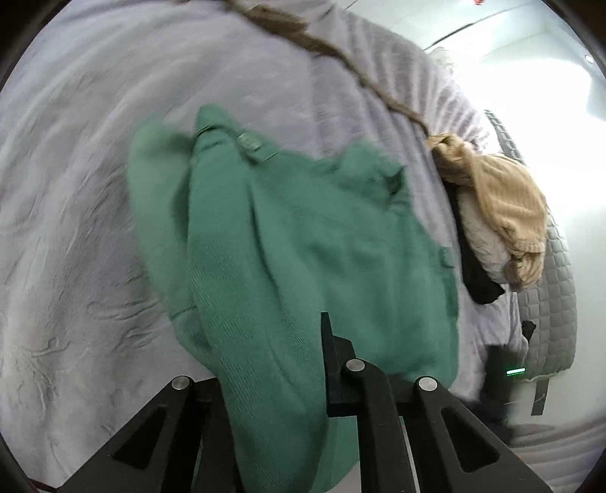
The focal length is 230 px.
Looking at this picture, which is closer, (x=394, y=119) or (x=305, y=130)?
(x=305, y=130)

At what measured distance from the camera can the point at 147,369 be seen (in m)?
0.115

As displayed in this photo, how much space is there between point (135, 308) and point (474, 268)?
70.9 centimetres

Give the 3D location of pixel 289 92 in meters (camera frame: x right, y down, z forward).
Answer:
(-0.018, -0.223, 0.258)

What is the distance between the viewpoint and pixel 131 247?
0.410 ft

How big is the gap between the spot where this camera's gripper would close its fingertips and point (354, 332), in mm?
99

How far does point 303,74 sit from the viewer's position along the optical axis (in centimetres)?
29.2

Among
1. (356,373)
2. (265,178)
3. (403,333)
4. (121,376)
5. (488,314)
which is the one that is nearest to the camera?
(356,373)

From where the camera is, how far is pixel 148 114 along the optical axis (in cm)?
13.9

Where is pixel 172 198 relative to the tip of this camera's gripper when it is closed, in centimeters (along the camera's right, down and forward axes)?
(-8.4, -7.4, 0.1)

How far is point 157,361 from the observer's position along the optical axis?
4.76 inches

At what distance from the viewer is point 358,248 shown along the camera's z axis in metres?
0.237

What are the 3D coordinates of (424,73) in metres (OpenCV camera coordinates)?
(0.405, -0.616, 0.518)

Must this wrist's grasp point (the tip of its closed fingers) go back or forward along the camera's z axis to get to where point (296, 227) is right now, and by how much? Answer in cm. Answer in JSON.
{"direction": "forward", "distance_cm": 7.0}

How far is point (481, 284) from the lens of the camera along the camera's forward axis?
1.702ft

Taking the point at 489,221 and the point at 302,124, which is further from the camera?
the point at 489,221

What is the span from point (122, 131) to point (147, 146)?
0.038 m

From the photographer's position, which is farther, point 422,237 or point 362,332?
point 422,237

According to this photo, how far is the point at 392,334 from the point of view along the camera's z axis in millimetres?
242

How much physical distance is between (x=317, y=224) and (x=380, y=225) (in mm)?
102

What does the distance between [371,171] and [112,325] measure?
1.063 feet

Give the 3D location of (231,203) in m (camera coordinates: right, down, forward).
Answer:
(-0.043, -0.033, 0.135)

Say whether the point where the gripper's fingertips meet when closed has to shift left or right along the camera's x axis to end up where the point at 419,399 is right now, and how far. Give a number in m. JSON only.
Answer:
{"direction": "right", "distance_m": 0.037}

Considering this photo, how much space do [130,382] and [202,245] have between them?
0.106 meters

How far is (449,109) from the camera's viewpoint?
2.019ft

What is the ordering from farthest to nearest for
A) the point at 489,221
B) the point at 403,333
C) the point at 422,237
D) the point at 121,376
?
the point at 489,221, the point at 422,237, the point at 403,333, the point at 121,376

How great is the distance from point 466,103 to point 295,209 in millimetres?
995
